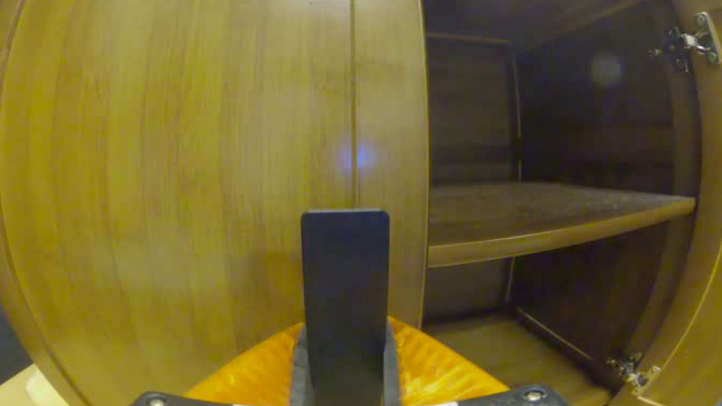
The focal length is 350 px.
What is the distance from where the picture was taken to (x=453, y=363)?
103mm

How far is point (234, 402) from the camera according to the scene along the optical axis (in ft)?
0.27

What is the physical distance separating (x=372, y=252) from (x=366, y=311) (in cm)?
2.5

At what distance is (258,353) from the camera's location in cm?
11.5

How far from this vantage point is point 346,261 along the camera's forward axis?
0.11m

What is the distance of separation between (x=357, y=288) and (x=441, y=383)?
4.7 centimetres

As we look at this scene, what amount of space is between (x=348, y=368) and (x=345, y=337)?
0.02 meters

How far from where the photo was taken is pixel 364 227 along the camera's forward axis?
0.11m

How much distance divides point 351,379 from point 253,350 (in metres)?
0.04

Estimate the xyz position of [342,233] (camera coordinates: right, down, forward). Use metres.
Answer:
(-0.006, 0.011, 0.113)

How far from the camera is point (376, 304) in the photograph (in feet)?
0.38

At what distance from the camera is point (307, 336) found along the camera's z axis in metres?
0.12

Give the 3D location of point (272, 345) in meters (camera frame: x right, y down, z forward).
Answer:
(-0.033, 0.065, 0.122)

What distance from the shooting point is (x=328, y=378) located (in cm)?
11.5

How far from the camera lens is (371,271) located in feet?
0.38

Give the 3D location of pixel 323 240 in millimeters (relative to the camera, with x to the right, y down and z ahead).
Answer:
(-12, 14, 113)
